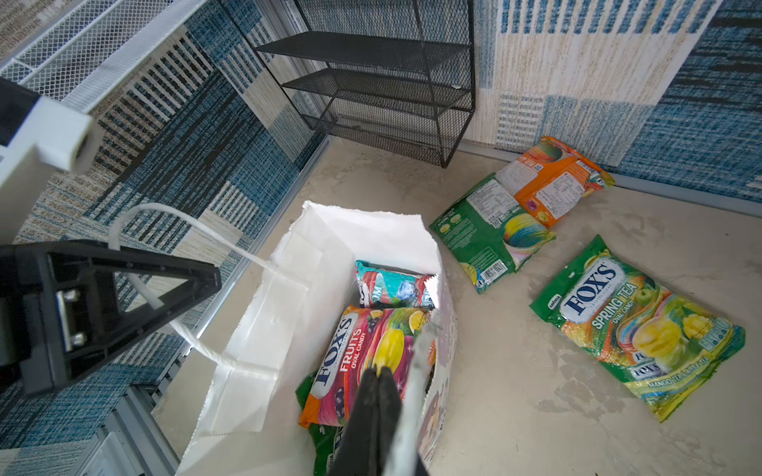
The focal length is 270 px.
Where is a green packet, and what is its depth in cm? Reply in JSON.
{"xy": [655, 338], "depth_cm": 30.9}
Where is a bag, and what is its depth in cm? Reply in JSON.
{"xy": [236, 412], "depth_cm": 20.5}
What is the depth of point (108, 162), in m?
0.42
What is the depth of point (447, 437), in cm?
35.5
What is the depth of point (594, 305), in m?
0.34
